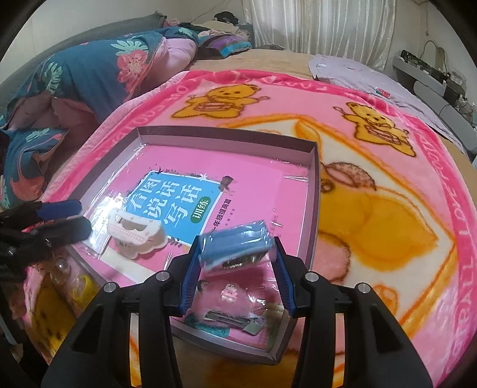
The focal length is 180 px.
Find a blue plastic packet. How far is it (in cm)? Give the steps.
Location: (237, 247)
Opposite edges: (199, 256), (273, 238)
Size in pixels = sqrt((273 - 199)^2 + (256 - 238)^2) = 76 px
True size: about 4.4 cm
Depth = focal length * true size / size in pixels = 180 * 4.4 / 76 = 10.4 cm
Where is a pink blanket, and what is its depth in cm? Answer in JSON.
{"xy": [383, 185], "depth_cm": 19.9}
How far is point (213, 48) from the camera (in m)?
0.851
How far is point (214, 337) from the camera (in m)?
0.113
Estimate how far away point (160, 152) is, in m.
0.278
